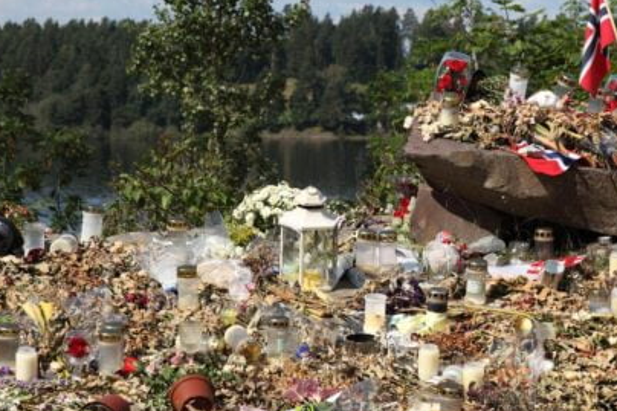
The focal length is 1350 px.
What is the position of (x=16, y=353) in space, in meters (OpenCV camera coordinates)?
(-1.49, 0.75, 6.93)

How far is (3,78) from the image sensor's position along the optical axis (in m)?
13.5

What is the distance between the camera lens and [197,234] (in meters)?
9.79

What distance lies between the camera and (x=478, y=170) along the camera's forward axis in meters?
9.82

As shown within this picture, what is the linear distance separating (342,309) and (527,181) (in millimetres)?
2206

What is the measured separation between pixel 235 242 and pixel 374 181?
443 centimetres

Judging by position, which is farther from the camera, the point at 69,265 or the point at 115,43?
the point at 115,43

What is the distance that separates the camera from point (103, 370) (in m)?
6.94

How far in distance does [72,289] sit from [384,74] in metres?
6.76

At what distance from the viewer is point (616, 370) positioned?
22.2ft

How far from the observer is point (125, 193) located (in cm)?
1248

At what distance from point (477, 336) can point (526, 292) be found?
1.05 metres

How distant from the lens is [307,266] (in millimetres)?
8736

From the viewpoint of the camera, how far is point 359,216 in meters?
11.6

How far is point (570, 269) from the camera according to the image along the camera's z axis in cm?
899

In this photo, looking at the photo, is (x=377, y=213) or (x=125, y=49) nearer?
(x=377, y=213)

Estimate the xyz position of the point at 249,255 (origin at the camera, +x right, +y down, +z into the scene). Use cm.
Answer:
(-39, 34, 907)

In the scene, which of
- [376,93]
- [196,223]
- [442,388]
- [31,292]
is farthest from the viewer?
[376,93]

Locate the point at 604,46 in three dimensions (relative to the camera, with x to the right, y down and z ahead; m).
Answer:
(2.19, -1.17, 9.94)

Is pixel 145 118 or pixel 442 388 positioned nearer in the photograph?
pixel 442 388

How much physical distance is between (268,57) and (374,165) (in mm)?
9937

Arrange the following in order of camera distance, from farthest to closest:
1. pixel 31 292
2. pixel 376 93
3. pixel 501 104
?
pixel 376 93 → pixel 501 104 → pixel 31 292

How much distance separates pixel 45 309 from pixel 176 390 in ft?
4.96
